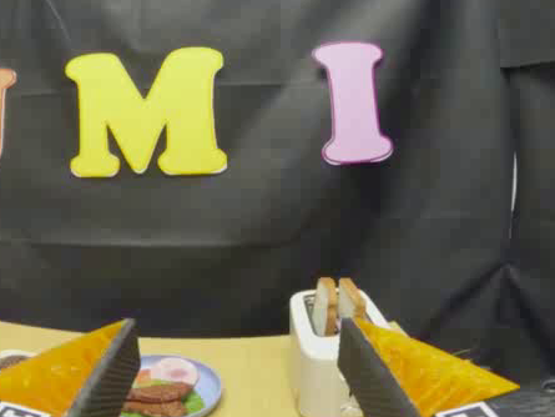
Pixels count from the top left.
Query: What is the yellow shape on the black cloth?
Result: The letter M
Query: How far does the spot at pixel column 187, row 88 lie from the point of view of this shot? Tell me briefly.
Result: That's 0.801 m.
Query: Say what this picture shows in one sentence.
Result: A gripper with orange fingers faces a table holding a white toaster with bread in it and a plate of food, in front of a black cloth with colorful letters on it.
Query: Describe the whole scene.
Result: Two orange and dark gripper fingers reach in from the bottom of the view, over a light wooden-looking table. On the table are a white toaster with slices of bread sticking out and a bluish plate of food. Behind them hangs a wrinkled black cloth with large colorful letters, including a yellow M and a pink I.
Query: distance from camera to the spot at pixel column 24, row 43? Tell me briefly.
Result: The spot at pixel column 24, row 43 sits about 0.718 m away.
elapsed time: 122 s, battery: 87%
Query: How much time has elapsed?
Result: The elapsed time is 122 s.
